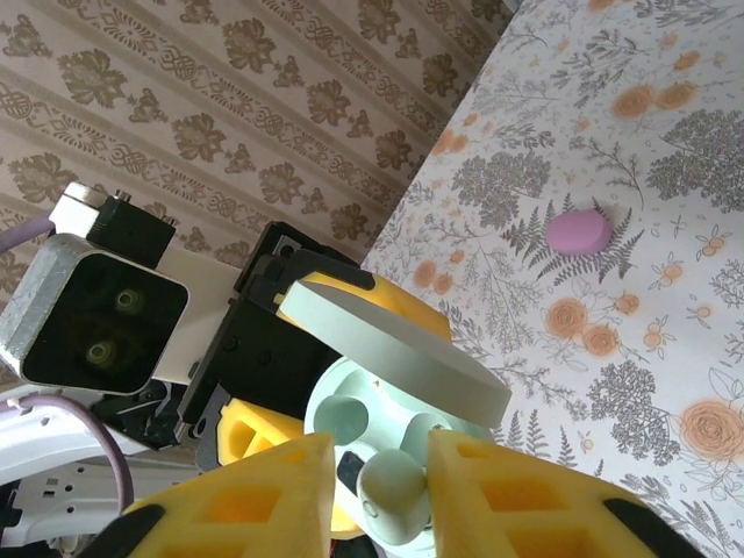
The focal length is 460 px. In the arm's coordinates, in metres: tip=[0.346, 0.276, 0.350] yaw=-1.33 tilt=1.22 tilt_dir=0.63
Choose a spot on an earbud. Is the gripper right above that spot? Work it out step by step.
Earbud: pixel (393, 494)
Spot straight below the gripper: (385, 452)
Offset right in the image ~ 0.000 m
Offset up in the image ~ -0.008 m
Image right, in the arm's axes = (cos(yaw), sin(yaw)) = (cos(-1.33), sin(-1.33)) = (0.238, -0.971)
Image up, in the arm's axes = (-sin(yaw), cos(yaw)) = (0.971, 0.238)
Move = offset right * image right + offset up * image up = 0.000 * (0.238, -0.971) + (-0.008) * (0.971, 0.238) = (-0.008, -0.002) m
Target = tip + move = (0.346, 0.276) + (-0.008, -0.002) = (0.338, 0.274) m
Distance to move = sqrt((-0.008)**2 + (-0.002)**2) = 0.008 m
Lined up (within 0.02 m)? 0.008 < 0.02, so yes
